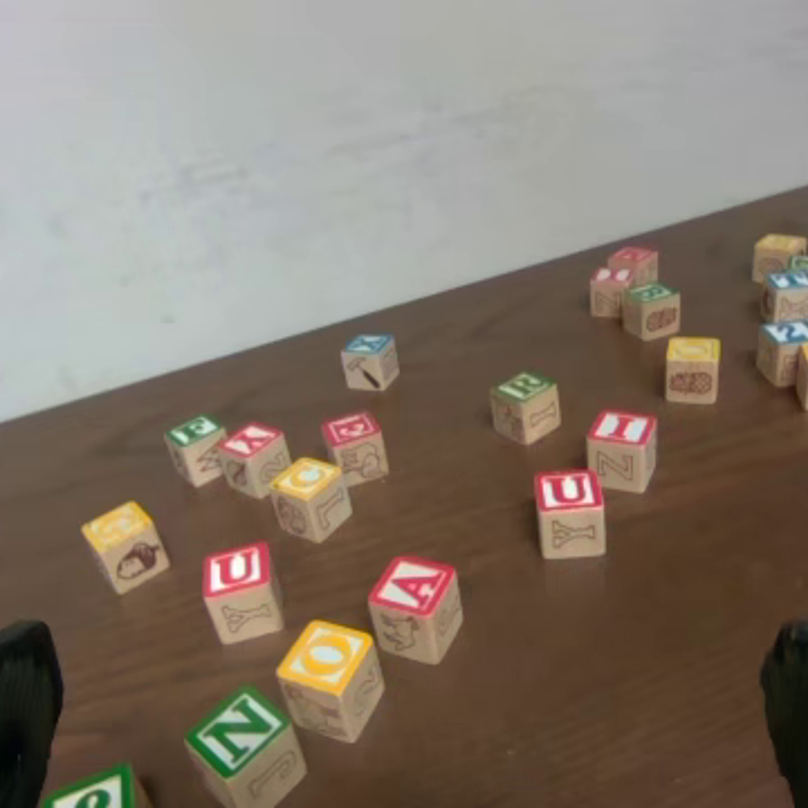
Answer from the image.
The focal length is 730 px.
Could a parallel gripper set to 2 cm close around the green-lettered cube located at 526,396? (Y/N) N
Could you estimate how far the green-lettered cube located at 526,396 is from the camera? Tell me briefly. Looks like 42.9 cm.
